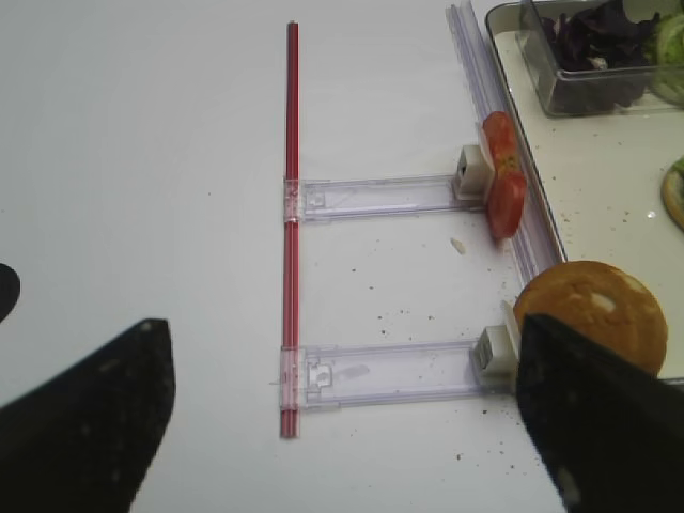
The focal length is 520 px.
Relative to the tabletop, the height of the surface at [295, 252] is 0.0 centimetres.
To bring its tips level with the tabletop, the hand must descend 21.2 centimetres.
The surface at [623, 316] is 6.7 centimetres above the tabletop.
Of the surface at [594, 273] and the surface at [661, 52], the surface at [661, 52] is lower.
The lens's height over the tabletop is 32.9 centimetres.
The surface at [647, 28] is 3.0 centimetres above the tabletop.
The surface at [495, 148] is 5.1 centimetres above the tabletop.
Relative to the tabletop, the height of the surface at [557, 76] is 3.7 centimetres.
